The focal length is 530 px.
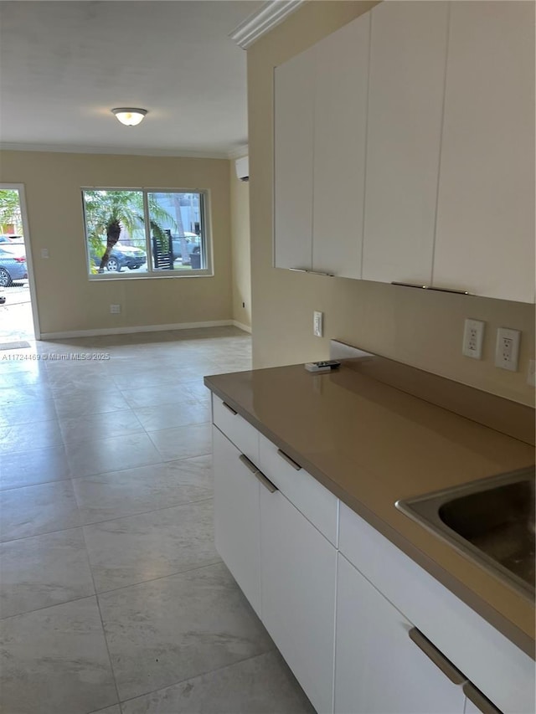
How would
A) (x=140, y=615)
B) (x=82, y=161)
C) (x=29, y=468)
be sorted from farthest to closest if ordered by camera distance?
1. (x=82, y=161)
2. (x=29, y=468)
3. (x=140, y=615)

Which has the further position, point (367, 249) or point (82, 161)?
point (82, 161)

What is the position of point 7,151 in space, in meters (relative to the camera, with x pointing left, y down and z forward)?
(3.18, -2.51, 6.40)

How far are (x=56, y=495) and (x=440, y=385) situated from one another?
225 centimetres

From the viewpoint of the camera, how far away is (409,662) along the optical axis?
1060mm

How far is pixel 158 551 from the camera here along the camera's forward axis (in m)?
2.45

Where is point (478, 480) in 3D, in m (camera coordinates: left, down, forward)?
(-0.49, 0.29, 1.23)

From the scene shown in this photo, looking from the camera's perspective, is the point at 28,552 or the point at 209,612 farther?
the point at 28,552

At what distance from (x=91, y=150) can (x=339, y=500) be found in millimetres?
6734

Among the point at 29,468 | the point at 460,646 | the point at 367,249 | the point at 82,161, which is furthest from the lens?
the point at 82,161

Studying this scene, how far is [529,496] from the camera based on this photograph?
126cm

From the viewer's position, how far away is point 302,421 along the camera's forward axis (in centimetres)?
161

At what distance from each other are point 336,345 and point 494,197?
47.5 inches

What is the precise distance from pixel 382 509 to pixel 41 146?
6.80 m

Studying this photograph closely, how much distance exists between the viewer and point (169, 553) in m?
2.43

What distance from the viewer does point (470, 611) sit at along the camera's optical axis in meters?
0.88

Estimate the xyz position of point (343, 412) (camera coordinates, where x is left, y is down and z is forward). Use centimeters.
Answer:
(-24, 18, 170)

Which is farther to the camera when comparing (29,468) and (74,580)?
(29,468)

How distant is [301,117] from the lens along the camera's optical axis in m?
1.84

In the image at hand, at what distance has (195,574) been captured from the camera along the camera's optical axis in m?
2.28

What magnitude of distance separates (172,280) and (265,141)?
520cm

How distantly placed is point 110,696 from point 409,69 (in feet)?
6.71

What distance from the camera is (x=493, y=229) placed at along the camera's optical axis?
3.68 ft
